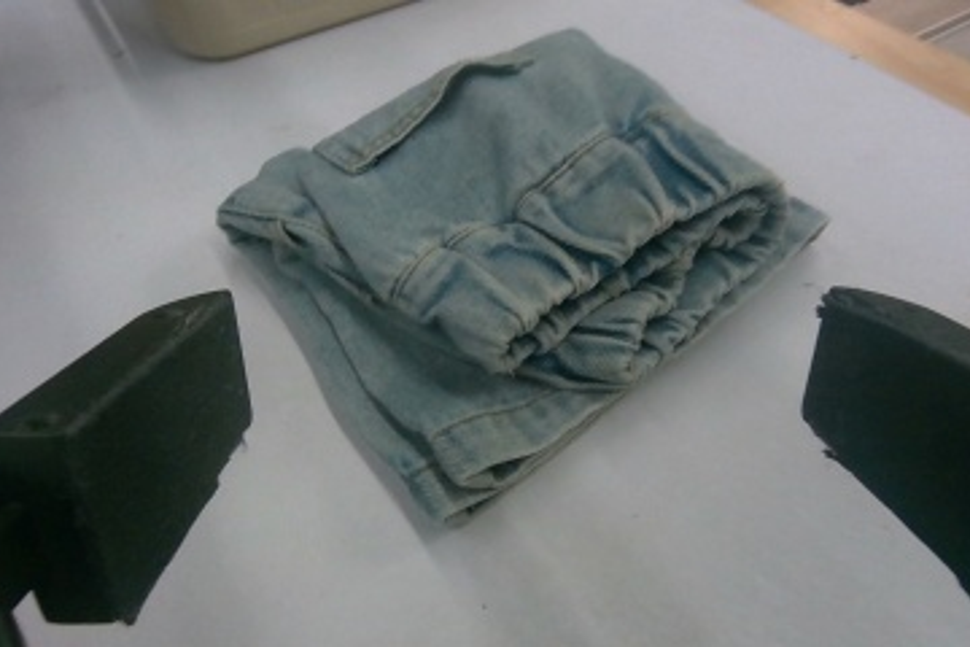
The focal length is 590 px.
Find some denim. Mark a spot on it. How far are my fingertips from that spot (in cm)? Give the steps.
Where the fingertips would meet: at (530, 357), depth ≈ 11.2 cm
Denim: at (510, 238), depth ≈ 20.1 cm
Ahead = object depth − fingertip depth = 20.1 − 11.2 = 8.9 cm
Right of the fingertips ≈ 0.0 cm
Down from the fingertips ≈ -3.5 cm
Straight-line distance = √(ahead² + right² + down²) = √(8.9² + 0.0² + (-3.5)²) = 9.6 cm
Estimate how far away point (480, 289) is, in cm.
18.3
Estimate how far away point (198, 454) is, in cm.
7.4
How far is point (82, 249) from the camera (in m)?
0.256
